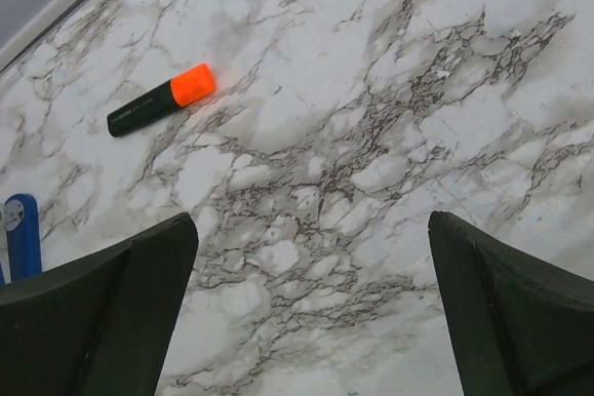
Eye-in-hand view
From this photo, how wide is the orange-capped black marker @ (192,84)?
I'd say 24 millimetres.
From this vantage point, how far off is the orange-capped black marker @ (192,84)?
Depth: 328 millimetres.
